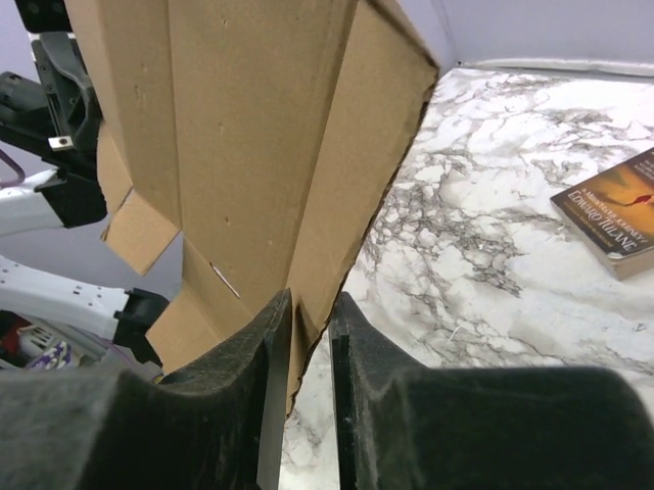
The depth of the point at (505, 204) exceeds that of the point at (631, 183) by 4.0 inches.
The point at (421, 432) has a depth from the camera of 1.2 inches.
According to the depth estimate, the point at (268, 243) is 6.5 inches from the camera.
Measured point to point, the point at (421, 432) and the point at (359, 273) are 21.8 inches apart.
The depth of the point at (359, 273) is 22.9 inches.
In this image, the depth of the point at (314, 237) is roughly 5.1 inches.
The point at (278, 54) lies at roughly 4.5 inches from the camera.
